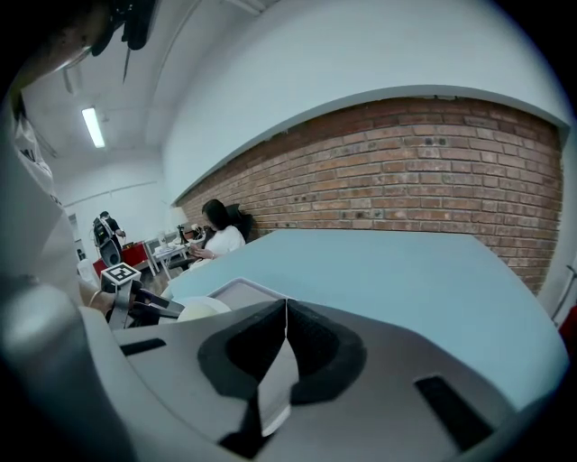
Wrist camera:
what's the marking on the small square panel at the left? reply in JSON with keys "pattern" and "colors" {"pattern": "fiducial-style square marker", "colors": ["black", "white"]}
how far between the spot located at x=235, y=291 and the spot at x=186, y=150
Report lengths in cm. 226.3 cm
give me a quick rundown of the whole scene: Wide fisheye view from a gripper camera, with the dark gripper fingers at the bottom and a pale blue tabletop beyond them. A brick wall with white wall above it runs along the back. On the left, a dark-haired person in a white top is sitting, with more equipment and a lit ceiling light farther back.
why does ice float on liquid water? Ice is less dense than liquid water because water expands as it freezes.
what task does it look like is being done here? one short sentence It isn't clear, but a gripper is being held or moved beside a mostly empty table.
